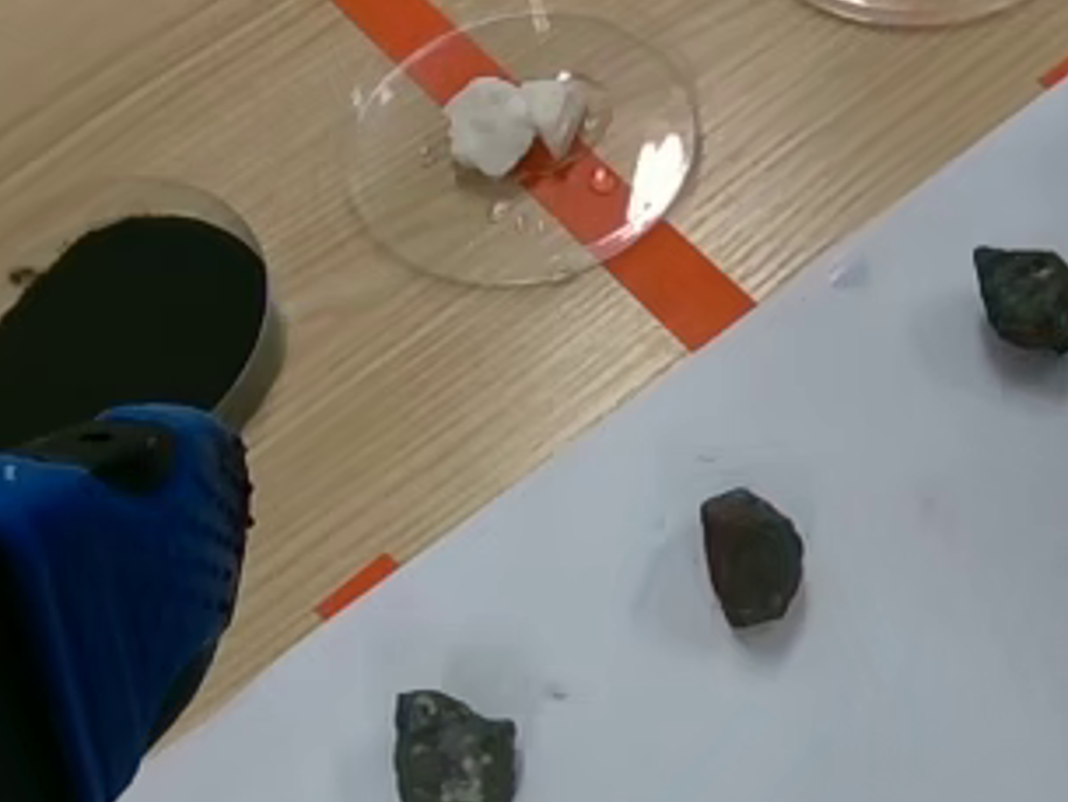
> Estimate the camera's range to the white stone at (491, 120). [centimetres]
approximately 33.8 cm
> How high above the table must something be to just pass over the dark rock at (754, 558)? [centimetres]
approximately 1.9 cm
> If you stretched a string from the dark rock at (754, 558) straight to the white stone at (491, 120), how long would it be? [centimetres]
approximately 13.6 cm
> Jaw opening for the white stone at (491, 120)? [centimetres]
approximately 2.2 cm
